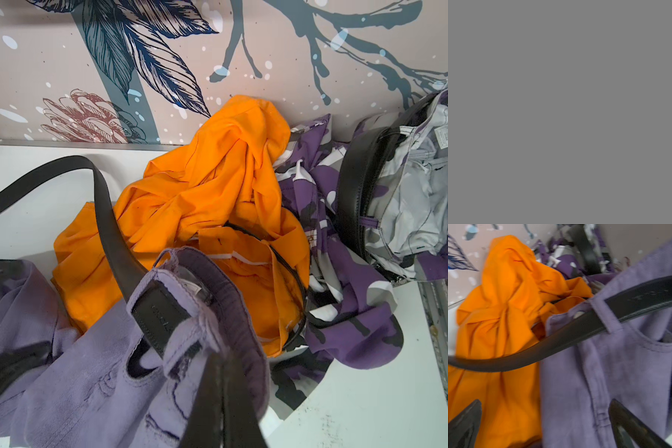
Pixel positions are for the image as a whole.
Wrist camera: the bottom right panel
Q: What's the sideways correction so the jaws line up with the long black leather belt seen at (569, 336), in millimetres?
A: right by 32 mm
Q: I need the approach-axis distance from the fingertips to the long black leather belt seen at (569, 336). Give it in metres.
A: 0.079 m
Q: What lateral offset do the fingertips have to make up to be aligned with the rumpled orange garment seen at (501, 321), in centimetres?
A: left by 9.5 cm
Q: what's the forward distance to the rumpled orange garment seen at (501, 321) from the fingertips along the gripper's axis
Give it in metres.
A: 0.200 m
